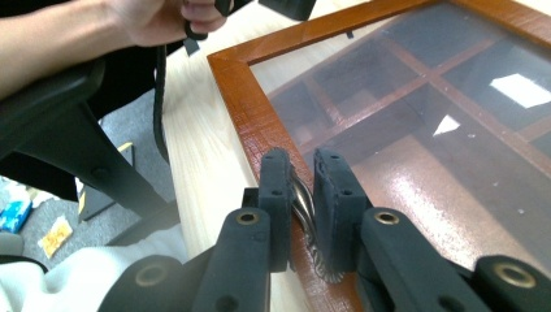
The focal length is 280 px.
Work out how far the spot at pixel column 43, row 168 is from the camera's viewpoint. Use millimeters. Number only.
1243
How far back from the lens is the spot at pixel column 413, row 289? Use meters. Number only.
0.050
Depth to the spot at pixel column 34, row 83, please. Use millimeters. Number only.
314
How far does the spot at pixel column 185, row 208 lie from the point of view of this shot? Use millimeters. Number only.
276
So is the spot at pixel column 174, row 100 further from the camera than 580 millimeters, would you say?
no
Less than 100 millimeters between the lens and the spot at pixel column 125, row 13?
no
